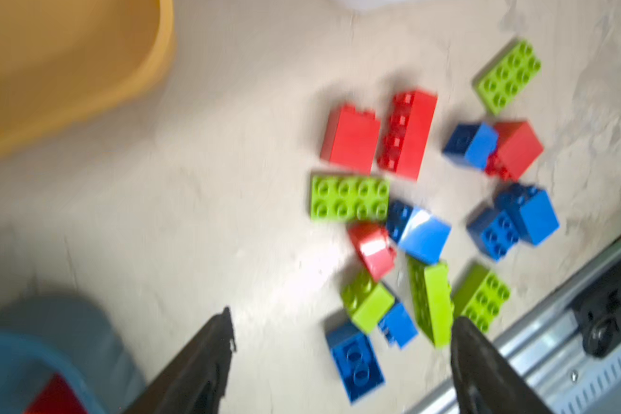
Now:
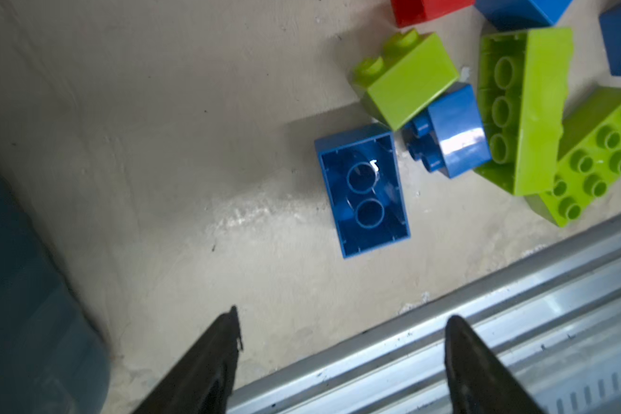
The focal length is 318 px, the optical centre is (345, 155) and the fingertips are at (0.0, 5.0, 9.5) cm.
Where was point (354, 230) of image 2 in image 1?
[354, 387]
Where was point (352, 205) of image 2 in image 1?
[351, 374]
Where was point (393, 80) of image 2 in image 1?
[363, 312]
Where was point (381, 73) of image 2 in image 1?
[357, 308]
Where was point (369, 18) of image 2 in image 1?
[348, 262]
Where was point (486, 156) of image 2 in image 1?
[418, 331]
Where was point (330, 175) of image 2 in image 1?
[337, 360]
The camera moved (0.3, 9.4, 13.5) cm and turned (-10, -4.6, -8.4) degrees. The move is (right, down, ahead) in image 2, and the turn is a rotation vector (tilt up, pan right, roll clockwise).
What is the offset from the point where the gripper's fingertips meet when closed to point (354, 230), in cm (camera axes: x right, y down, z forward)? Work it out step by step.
Match in image 1: (354, 387)
Lens distortion: small, but non-square pixels can throw off triangulation
Depth ≈ 14.3 cm
Right of the camera ≈ 0.4 cm
Down from the camera ≈ 3.2 cm
Offset = (right, down, depth) − fingertips = (0.4, 3.2, 14.3) − (0.0, 5.0, 9.5) = (0.4, -1.8, 4.8) cm
If I closed now, would that point be between the fingertips? no
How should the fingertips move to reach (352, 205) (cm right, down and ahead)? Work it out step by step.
Match in image 1: (351, 374)
Lens distortion: small, but non-square pixels can throw off triangulation
Depth ≈ 13.9 cm
Right of the camera = (x − centre x) × depth ÷ focal length = (352 − 345) × 13.9 ÷ 318 = 0.3 cm
Down from the camera = (y − centre y) × depth ÷ focal length = (205 − 155) × 13.9 ÷ 318 = 2.2 cm
Offset = (right, down, depth) − fingertips = (0.3, 2.2, 13.9) − (0.0, 5.0, 9.5) = (0.3, -2.8, 4.4) cm
If I closed now, would that point be between the fingertips? no
